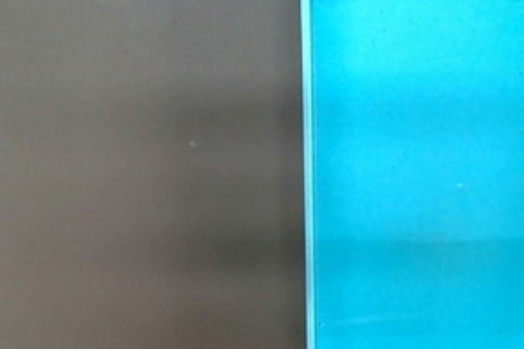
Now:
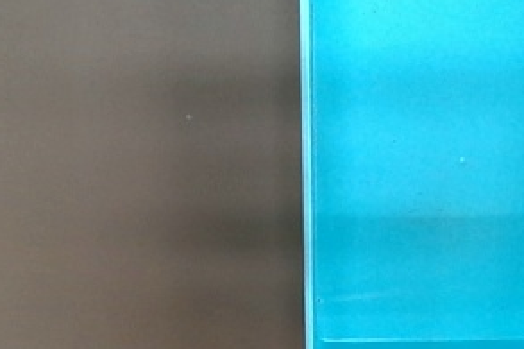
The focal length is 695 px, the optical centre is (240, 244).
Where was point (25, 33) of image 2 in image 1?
[34, 62]
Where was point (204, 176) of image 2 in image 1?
[207, 201]
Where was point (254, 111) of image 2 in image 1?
[256, 138]
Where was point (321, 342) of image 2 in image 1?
out of view
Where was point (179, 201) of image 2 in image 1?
[183, 226]
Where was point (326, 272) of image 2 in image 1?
[327, 296]
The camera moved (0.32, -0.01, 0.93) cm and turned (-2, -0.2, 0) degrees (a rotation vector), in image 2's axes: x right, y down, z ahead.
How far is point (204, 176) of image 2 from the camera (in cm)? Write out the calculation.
Match in image 1: (207, 201)
Lens distortion: small
Corrected for the turn = (207, 201) rotated by (2, 0.2, 0) degrees = (209, 177)
Parallax in x = 209 − 204 = 5 px, too small to triangulate
Depth ≈ 52.3 cm
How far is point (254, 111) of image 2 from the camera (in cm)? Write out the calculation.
Match in image 1: (256, 138)
Lens distortion: small
Corrected for the turn = (256, 138) rotated by (2, 0.2, 0) degrees = (259, 113)
Parallax in x = 259 − 254 = 5 px, too small to triangulate
Depth ≈ 50.3 cm
